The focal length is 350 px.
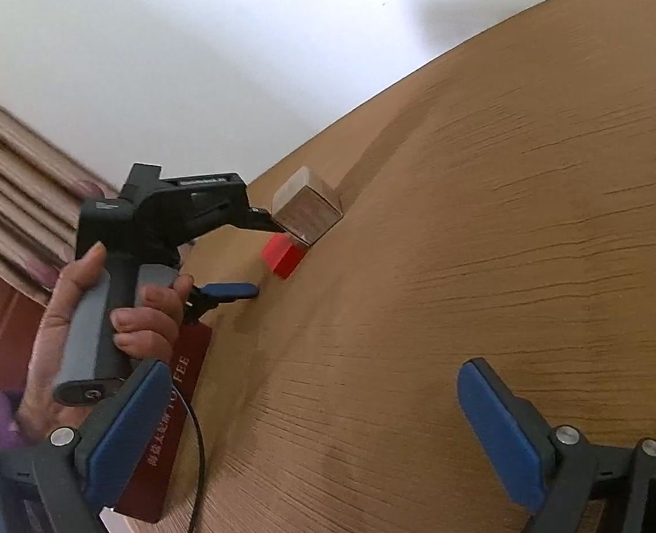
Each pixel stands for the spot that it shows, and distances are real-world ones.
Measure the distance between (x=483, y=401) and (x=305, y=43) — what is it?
1.454ft

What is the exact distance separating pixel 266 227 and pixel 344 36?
0.27 meters

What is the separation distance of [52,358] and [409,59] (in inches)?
17.20

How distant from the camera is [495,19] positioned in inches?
10.89

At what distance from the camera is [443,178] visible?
21.5 centimetres

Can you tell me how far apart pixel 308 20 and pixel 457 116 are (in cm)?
24.6

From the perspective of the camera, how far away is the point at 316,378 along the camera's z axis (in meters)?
0.20

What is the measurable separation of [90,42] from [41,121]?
547mm

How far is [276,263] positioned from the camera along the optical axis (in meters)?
0.29

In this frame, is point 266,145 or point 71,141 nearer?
point 266,145

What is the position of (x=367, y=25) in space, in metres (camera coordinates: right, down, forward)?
(0.047, -0.276, 0.339)

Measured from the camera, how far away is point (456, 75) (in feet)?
0.92

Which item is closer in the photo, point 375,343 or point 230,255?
point 375,343

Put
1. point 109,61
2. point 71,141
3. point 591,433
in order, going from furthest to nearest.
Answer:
point 71,141 > point 109,61 > point 591,433

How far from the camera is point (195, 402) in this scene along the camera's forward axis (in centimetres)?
30.8

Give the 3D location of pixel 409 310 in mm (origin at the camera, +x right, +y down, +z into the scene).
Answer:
(41, 22, 176)

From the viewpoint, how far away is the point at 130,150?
29.73 inches

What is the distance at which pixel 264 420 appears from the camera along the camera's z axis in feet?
0.70

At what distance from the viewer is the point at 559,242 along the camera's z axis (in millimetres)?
127

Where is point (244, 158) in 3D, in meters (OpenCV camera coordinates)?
(-0.155, -0.202, 0.632)

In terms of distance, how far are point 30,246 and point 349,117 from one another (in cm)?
107.7

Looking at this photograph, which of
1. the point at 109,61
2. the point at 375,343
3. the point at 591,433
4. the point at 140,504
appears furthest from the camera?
the point at 109,61
